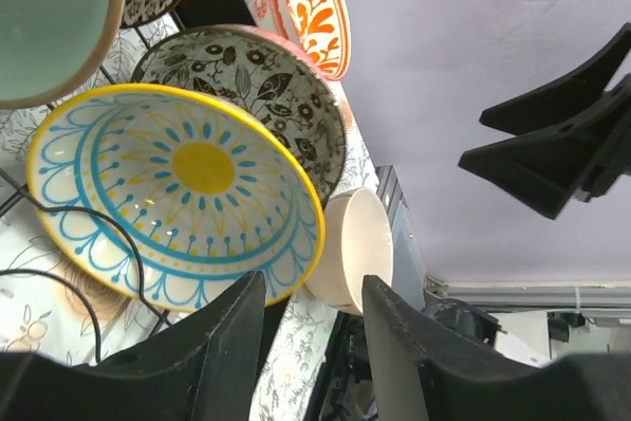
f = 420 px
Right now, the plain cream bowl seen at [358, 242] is 0.28 m from the gripper tips.
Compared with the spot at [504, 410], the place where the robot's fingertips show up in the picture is higher.
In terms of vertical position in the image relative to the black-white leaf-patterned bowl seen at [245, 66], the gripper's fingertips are further down.
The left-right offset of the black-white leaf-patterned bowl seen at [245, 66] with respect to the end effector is 0.04 m left.
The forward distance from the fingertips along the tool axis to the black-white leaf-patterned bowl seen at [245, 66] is 0.14 m.
